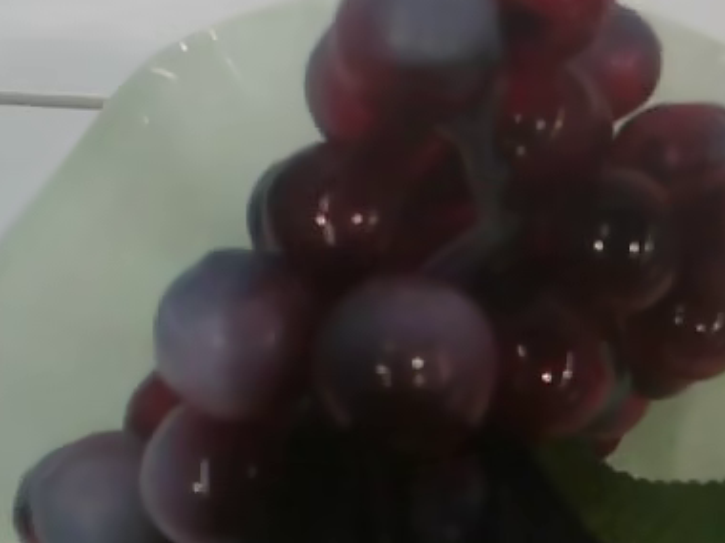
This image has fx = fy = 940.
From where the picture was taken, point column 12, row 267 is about 10.4 inches away.
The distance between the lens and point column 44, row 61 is 11.5 inches.
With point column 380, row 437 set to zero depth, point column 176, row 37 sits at 7.6 inches.
